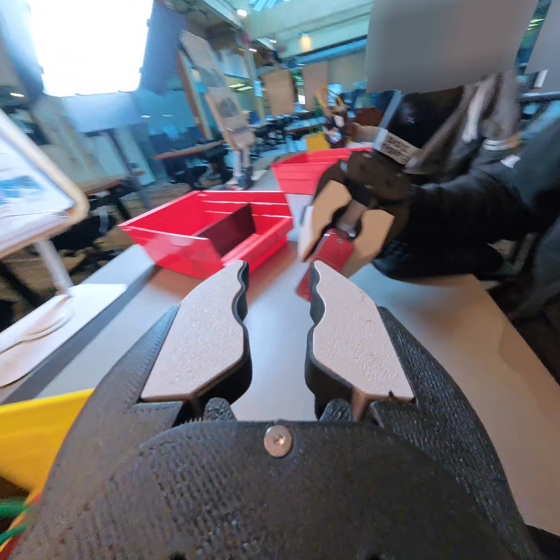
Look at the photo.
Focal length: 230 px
[request] Tell me the distance from the viewpoint to the surface at column 205, row 148.
[reply] I'd estimate 301.0 cm.
[request] Please give distance of the surface at column 32, row 78 from the surface at column 358, row 81.
[reply] Estimated: 540.5 cm.
[request] Based on this photo, what's the distance between the surface at column 205, row 148 and the surface at column 367, row 357?
[reply] Straight line: 354.0 cm.
[request] Determine whether the surface at column 32, row 78 is located at a distance greater than 20 cm from the camera. Write 1 for yes and 0 for no.
[reply] 1
[request] how far the surface at column 26, row 442 from the surface at column 38, row 9
[reply] About 65.8 cm apart.
